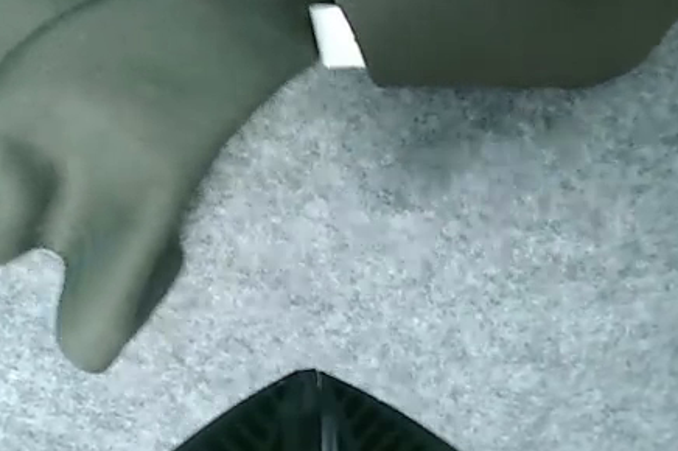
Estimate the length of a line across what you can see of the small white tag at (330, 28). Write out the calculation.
Physical span ≈ 1.4 cm
Endpoints: (321, 4), (345, 69)
Span in the image = √((345 − 321)² + (69 − 4)²) = 69 px
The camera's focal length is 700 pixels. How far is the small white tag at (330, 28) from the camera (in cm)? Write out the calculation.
Distance from the camera = focal length × physical span ÷ span in the image = 700 × 1.4 ÷ 69 = 14.2 cm
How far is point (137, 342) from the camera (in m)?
0.19
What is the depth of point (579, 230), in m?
0.18
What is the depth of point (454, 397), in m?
0.20
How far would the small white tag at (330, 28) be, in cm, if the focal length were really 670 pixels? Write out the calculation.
Distance from the camera = focal length × physical span ÷ span in the image = 670 × 1.4 ÷ 69 = 13.6 cm
